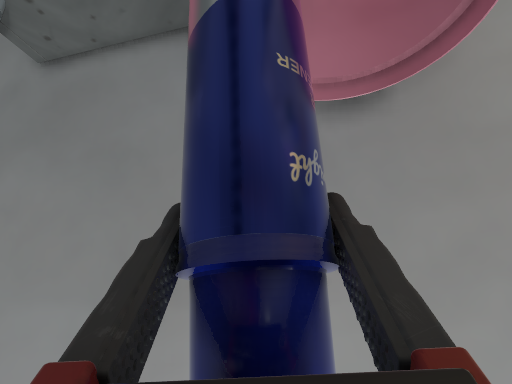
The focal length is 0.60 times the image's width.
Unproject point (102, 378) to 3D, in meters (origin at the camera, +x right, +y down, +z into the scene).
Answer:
(-0.036, 0.044, 0.074)

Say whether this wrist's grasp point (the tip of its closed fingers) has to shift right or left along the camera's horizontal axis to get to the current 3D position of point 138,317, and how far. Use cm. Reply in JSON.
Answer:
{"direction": "left", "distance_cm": 3.5}

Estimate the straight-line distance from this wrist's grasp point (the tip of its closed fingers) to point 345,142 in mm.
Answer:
298

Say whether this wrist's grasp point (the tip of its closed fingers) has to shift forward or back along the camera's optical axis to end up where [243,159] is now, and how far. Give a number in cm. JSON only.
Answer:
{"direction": "back", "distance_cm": 5.0}

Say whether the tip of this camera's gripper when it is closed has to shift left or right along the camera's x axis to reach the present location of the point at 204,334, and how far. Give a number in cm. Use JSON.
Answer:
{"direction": "left", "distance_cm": 1.8}

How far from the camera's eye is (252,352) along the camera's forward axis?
3.88 inches

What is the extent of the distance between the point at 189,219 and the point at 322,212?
5.2 cm

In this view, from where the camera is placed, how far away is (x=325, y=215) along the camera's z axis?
12.5 cm

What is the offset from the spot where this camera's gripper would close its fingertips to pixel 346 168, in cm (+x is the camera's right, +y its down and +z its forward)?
(11.9, -4.2, 24.8)

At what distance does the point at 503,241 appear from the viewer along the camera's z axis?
34.6 centimetres

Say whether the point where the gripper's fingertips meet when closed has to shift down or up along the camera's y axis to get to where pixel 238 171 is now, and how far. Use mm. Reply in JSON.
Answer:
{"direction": "up", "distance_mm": 18}

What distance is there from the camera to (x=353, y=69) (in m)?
0.408

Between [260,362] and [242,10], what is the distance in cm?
14.5

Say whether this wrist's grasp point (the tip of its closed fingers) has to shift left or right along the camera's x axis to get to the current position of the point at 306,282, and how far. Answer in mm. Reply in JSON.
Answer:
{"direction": "right", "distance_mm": 17}

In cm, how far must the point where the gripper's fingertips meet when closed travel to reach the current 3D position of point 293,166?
5.4

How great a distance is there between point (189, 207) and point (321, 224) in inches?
2.02

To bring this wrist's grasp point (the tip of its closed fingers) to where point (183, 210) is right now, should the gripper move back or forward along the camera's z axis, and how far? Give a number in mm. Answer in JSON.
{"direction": "back", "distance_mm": 40}

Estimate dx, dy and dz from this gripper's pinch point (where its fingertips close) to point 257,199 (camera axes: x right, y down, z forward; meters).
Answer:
(0.000, -0.008, -0.056)

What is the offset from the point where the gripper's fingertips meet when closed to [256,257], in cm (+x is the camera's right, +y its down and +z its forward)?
(0.0, 1.1, -6.5)

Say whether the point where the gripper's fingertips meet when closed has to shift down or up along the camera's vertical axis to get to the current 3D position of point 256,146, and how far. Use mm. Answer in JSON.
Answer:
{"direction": "up", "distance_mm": 28}
